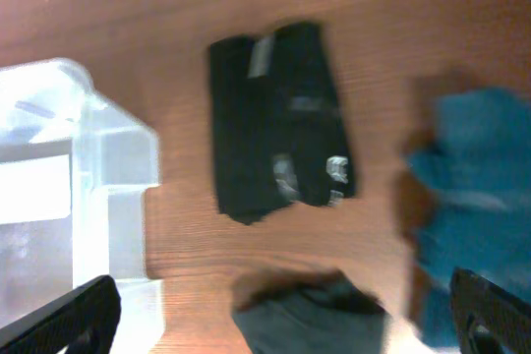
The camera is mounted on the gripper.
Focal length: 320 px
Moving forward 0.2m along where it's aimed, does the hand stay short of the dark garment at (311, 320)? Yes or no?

No

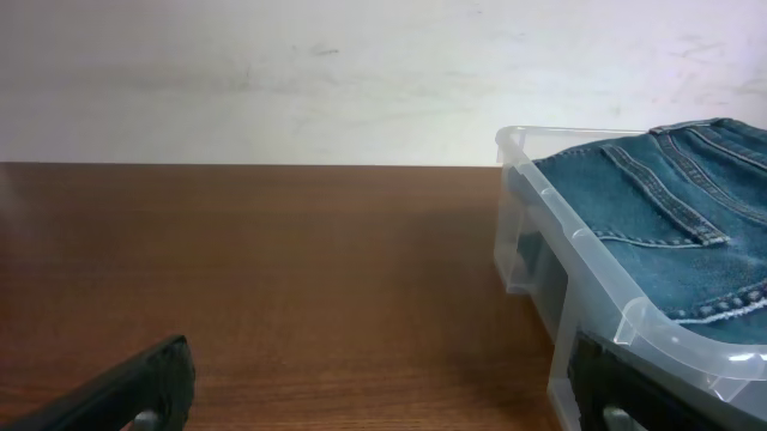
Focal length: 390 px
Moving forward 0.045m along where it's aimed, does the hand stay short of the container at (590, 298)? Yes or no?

Yes

